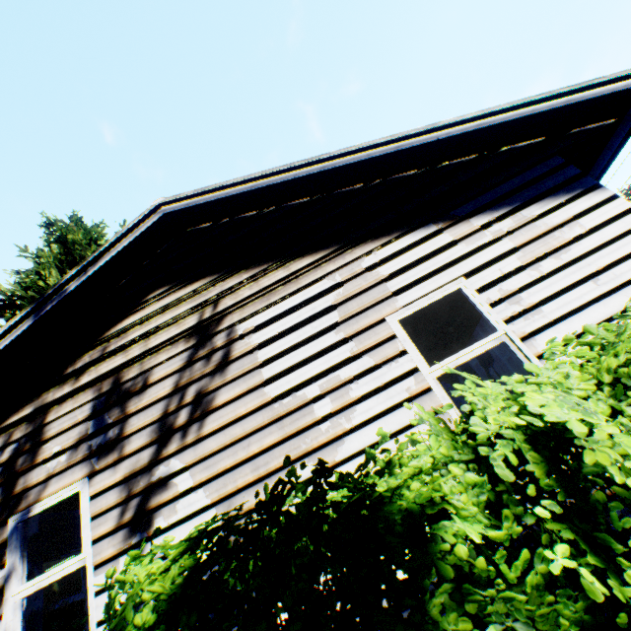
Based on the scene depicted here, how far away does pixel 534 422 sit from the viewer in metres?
1.30

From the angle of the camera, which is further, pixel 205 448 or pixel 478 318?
pixel 478 318

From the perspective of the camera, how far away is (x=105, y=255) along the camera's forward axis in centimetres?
461

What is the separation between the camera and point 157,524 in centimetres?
331

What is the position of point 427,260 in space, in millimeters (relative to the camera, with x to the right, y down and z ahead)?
(1397, -683, 3939)

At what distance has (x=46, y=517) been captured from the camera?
588cm

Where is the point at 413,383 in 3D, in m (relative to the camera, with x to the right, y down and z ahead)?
(1.04, 0.71, 3.34)

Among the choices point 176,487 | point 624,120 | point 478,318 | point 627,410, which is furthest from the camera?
point 478,318

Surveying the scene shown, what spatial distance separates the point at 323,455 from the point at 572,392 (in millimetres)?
2305

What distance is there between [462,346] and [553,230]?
6269 millimetres

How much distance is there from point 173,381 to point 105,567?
1.95m

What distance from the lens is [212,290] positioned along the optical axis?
4.54 metres

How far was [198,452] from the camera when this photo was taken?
3.55 metres

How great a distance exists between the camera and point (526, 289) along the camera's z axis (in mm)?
3496

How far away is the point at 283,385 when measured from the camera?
3658 mm

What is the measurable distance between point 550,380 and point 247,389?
2.99 m

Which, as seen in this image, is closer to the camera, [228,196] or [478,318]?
[228,196]

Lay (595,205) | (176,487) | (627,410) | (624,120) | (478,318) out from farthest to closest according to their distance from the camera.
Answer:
(478,318) > (624,120) > (595,205) > (176,487) > (627,410)

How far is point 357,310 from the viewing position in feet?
12.7

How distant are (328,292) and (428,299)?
3.99 feet

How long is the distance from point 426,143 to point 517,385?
145 inches

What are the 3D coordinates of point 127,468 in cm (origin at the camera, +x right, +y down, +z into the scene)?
(-218, 178, 365)

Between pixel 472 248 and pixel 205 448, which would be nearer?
pixel 205 448
